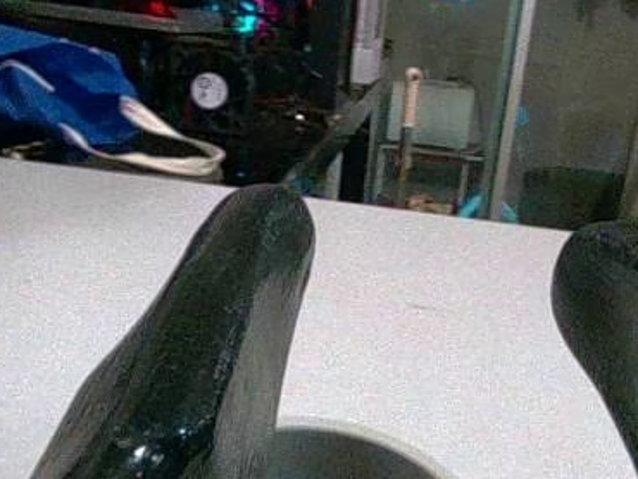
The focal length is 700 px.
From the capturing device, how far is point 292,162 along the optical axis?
0.898 metres

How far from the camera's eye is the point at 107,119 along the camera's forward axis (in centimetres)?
88.0

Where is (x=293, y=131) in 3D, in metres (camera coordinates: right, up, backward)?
(-0.036, 0.163, -1.053)

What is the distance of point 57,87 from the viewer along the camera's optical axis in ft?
2.854

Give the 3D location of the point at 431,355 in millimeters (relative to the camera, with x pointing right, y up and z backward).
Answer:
(63, -65, -390)

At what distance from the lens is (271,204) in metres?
0.096

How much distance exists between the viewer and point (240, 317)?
71mm

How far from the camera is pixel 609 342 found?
89mm

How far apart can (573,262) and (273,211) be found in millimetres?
43

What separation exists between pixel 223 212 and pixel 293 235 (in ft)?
0.039

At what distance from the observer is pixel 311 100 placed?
118.2 centimetres

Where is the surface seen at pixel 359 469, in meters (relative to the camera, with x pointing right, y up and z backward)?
(0.011, -0.060, -0.186)

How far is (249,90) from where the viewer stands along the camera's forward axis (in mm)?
974

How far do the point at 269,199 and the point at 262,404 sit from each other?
0.097 feet

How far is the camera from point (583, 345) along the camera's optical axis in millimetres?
99
